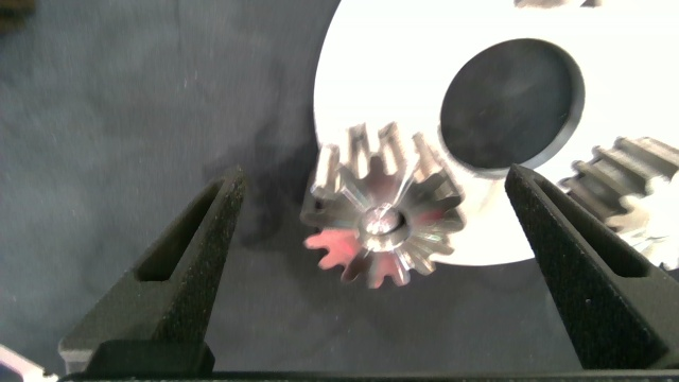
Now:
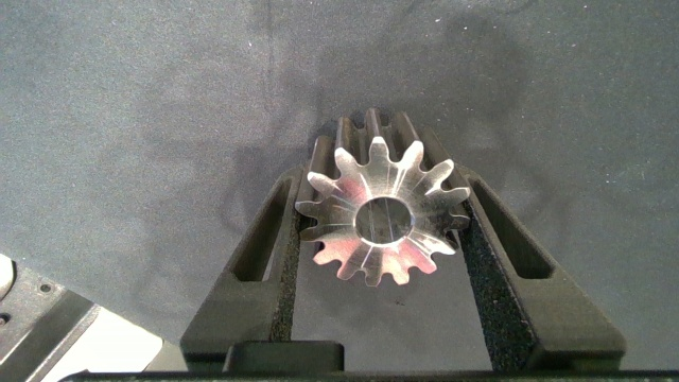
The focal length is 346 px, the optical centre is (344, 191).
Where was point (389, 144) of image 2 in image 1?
on the gripper
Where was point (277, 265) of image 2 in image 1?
on the gripper
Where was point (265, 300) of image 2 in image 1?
on the gripper
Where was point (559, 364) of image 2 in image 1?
on the gripper
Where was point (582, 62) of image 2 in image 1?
out of view
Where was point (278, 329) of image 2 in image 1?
on the gripper
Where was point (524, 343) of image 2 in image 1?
on the gripper
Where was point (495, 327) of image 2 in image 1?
on the gripper
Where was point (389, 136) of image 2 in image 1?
on the gripper
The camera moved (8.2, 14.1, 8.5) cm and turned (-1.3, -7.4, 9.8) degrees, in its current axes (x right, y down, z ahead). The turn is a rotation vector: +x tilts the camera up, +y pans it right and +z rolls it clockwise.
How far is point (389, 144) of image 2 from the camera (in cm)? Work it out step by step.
Match in image 1: it moves with the camera, so can't triangulate
Depth by eye ≈ 10.2 cm
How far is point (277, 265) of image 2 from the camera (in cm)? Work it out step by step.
Match in image 1: it moves with the camera, so can't triangulate
Depth by eye ≈ 7.8 cm
